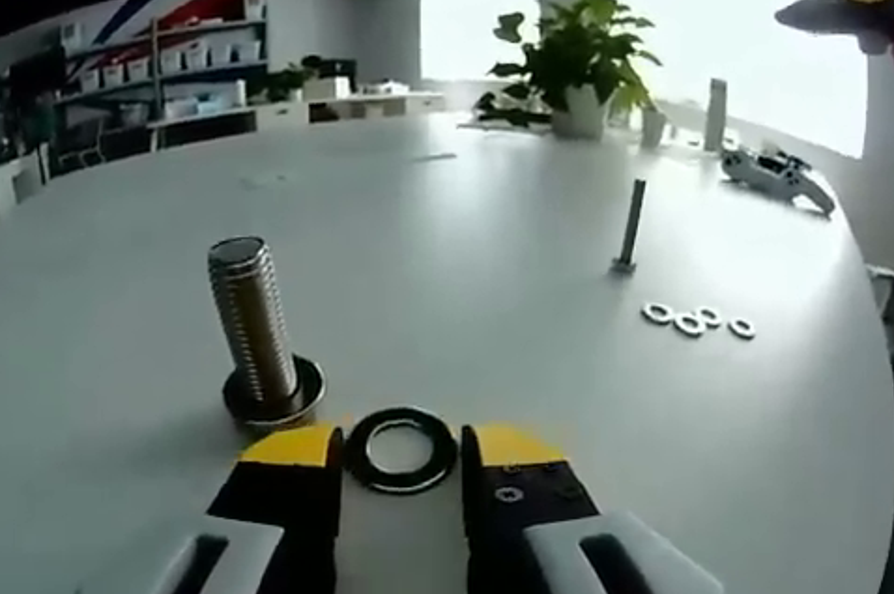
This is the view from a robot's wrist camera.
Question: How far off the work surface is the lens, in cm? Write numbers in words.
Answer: eleven centimetres

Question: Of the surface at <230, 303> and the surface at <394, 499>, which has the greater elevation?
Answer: the surface at <230, 303>

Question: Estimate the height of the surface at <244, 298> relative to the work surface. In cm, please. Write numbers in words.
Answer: five centimetres

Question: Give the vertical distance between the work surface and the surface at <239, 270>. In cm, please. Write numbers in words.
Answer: six centimetres

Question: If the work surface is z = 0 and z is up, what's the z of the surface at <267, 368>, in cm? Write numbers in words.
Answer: three centimetres

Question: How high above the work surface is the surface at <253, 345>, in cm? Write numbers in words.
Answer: four centimetres

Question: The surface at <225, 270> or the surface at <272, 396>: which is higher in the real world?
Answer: the surface at <225, 270>

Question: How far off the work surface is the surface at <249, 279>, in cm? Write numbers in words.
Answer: six centimetres

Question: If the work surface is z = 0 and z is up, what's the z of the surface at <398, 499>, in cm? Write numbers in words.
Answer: zero centimetres

